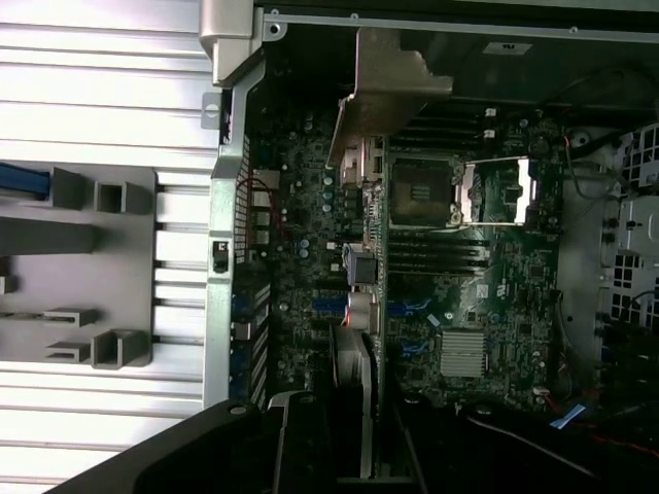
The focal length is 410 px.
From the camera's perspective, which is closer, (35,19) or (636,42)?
(636,42)

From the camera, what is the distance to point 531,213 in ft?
1.188

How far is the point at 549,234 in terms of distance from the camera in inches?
15.83

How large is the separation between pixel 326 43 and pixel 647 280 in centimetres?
35.3

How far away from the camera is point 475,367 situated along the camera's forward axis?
15.81 inches

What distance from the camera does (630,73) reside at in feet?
1.022

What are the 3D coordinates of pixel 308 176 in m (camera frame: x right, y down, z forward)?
(-0.020, -0.075, 0.402)

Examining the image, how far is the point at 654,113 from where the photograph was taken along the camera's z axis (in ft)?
1.216

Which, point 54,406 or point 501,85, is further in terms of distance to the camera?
point 54,406

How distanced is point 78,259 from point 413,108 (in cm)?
42.4

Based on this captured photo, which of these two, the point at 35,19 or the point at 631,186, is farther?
the point at 35,19

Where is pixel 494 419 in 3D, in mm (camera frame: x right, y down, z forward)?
(41, 41, 99)

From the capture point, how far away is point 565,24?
0.254 m

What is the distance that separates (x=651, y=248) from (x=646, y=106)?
0.427 feet

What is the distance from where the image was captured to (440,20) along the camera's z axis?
0.253 meters

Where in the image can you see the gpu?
(365, 297)

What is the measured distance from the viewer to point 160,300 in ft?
1.398

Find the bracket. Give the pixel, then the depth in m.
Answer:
(385, 78), 0.096 m

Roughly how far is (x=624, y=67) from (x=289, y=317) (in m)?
0.348
